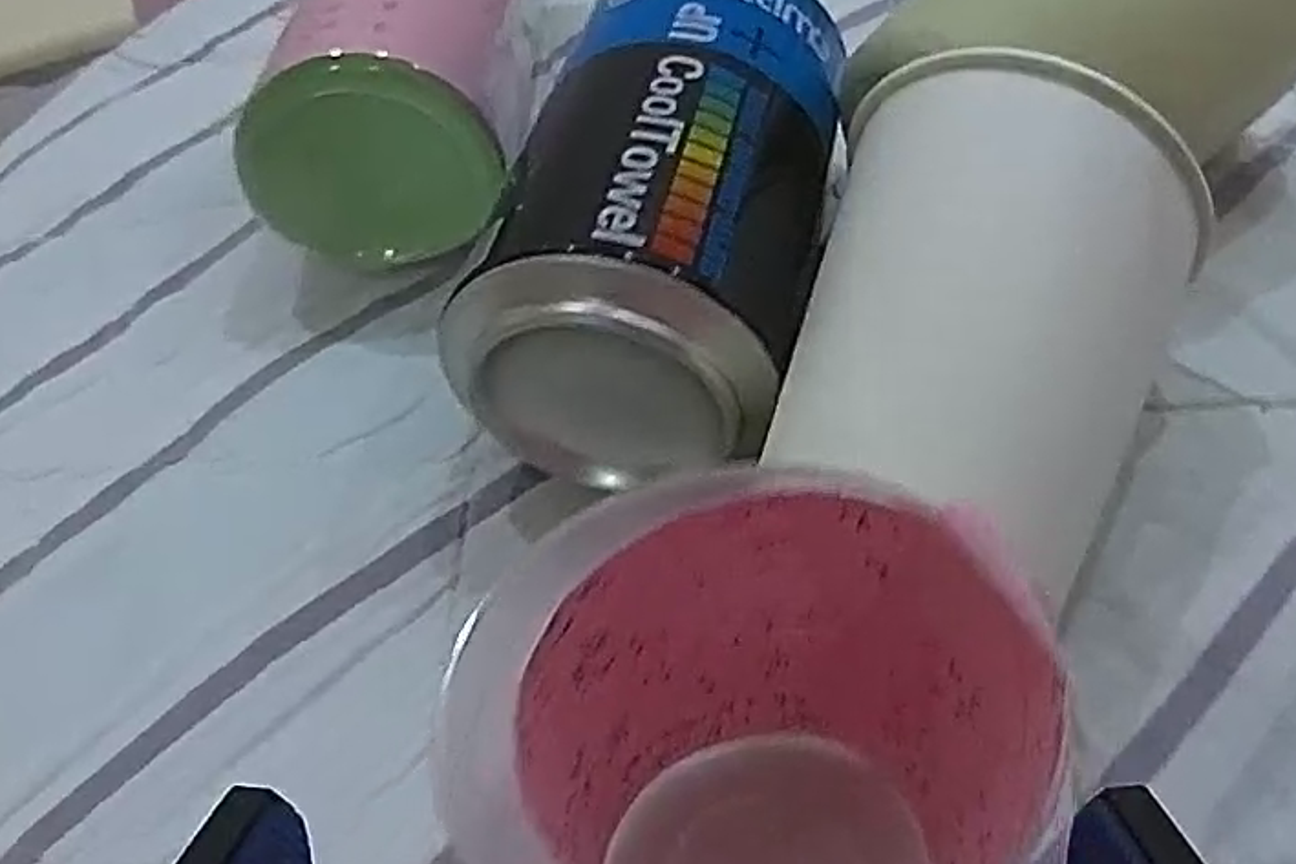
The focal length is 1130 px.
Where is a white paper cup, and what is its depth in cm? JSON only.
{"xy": [1026, 223], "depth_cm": 16.7}
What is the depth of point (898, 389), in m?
0.160
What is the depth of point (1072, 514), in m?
0.163
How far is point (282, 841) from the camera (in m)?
0.107
